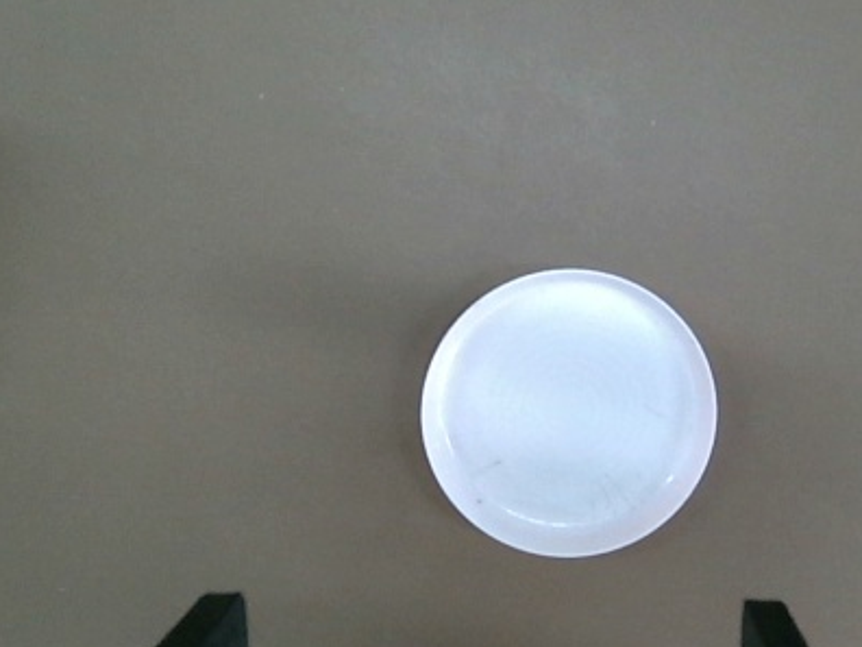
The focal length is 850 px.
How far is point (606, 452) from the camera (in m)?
0.55
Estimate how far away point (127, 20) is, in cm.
51.0
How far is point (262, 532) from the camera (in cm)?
55.1
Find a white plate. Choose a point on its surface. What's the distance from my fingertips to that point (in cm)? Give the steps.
Where the fingertips would meet: at (502, 619), depth ~ 16.4 cm
White plate: at (569, 397), depth ~ 54.0 cm
Forward = object depth - fingertip depth = 54.0 - 16.4 = 37.6 cm
Right of the fingertips ~ 1.8 cm
Down from the fingertips ~ -0.6 cm
Straight-line distance = sqrt(forward**2 + right**2 + down**2) = sqrt(37.6**2 + 1.8**2 + (-0.6)**2) = 37.6 cm
